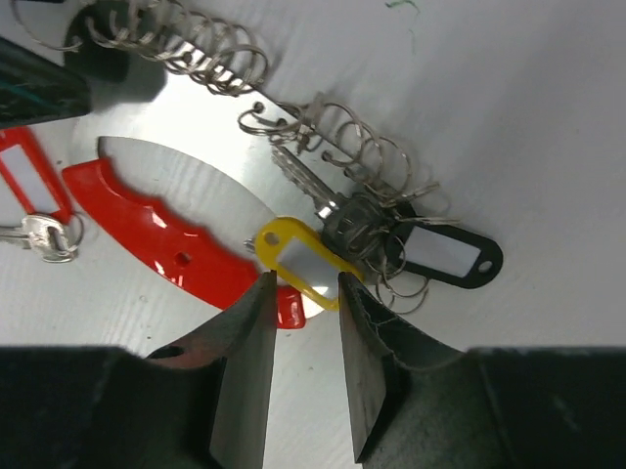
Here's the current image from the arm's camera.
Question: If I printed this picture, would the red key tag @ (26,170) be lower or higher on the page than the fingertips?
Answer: Higher.

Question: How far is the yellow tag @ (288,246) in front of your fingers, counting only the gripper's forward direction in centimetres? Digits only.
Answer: 1.1

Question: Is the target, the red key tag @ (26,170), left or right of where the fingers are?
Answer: left

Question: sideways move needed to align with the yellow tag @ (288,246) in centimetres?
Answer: left: 0.8

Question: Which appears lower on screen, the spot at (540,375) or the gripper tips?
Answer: The spot at (540,375).

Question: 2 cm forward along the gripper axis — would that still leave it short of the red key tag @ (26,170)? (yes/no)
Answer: Yes.

